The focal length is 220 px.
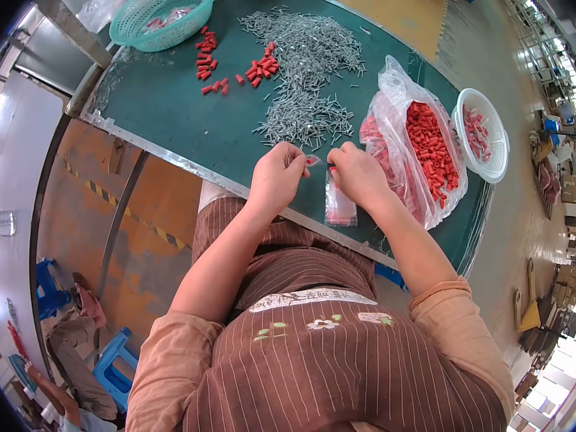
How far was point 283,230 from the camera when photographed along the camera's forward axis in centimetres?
41.2

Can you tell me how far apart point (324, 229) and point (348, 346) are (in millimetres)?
275

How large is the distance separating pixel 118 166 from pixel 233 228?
103.4cm

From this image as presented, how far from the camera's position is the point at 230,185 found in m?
0.41

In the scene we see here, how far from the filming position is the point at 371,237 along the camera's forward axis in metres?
0.45

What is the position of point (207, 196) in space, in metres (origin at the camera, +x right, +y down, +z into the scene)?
(-0.175, -0.042, 0.457)

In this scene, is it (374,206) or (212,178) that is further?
(212,178)

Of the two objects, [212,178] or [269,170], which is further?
[212,178]

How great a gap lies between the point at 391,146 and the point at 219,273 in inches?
13.97

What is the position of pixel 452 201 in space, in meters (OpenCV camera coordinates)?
(0.378, -0.036, 0.410)

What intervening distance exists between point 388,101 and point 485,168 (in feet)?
1.46

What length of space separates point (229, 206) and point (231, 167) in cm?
7.5

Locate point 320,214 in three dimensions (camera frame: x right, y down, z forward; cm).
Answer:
(6.3, -0.3, 43.3)

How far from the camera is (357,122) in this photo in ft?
1.40

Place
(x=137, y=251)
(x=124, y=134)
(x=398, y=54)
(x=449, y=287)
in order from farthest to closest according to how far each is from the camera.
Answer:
(x=137, y=251) → (x=398, y=54) → (x=124, y=134) → (x=449, y=287)

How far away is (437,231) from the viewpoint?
0.50 meters

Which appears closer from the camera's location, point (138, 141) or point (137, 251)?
point (138, 141)

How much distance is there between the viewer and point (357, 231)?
1.464 feet

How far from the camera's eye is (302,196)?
0.42 m

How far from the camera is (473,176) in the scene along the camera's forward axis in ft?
1.58

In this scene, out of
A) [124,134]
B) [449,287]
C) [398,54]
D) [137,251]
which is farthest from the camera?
[137,251]

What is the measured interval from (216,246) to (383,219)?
24.8 cm

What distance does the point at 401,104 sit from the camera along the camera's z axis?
33.7cm
